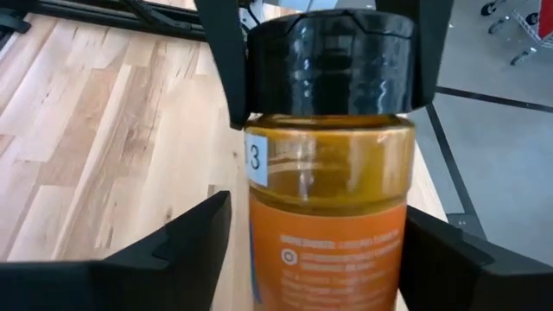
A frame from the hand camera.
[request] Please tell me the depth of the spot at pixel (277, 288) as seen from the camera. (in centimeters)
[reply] Maybe 7.5 cm.
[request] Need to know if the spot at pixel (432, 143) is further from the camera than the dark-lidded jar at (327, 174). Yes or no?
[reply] yes
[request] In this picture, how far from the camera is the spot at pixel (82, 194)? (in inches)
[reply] Somewhere near 15.1 in.
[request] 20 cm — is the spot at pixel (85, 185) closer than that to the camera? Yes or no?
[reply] no
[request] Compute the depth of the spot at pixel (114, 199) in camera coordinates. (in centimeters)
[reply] Depth: 39.1 cm.
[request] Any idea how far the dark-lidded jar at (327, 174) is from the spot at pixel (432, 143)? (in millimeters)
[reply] Approximately 1846 mm.
